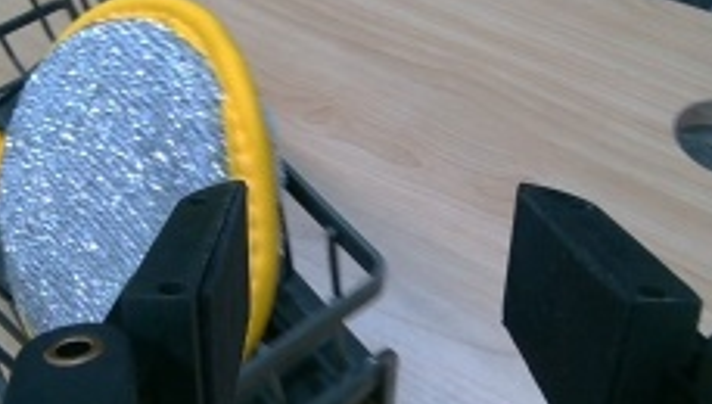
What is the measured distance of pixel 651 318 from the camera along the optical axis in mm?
74

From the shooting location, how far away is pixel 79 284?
0.557 feet

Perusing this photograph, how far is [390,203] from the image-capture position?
301 millimetres

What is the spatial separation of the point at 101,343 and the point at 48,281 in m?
0.119

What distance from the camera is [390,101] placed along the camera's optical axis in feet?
1.114

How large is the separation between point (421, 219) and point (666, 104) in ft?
0.448

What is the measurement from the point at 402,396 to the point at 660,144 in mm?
170

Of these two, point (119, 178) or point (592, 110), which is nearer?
point (119, 178)

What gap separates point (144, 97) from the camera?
0.163 metres

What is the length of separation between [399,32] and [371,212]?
12.3cm

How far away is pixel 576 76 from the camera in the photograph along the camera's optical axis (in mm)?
344

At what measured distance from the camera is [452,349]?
25.7 centimetres

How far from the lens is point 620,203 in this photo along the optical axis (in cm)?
29.5

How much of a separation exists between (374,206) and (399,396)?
0.287 ft

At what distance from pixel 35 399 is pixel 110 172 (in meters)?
0.113

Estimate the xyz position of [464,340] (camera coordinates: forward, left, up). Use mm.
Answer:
(259, -41, -53)

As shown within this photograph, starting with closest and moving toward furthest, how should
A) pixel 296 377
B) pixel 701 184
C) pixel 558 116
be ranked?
pixel 296 377 < pixel 701 184 < pixel 558 116

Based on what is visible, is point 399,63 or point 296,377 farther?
point 399,63

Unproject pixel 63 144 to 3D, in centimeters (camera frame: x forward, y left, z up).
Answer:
(17.4, 7.7, 1.5)

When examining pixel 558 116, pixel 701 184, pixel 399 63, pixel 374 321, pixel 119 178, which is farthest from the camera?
pixel 399 63

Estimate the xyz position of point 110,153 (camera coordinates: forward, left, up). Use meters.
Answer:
(0.167, 0.062, 0.012)

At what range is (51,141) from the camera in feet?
0.579

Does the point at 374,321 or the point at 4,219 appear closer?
the point at 4,219
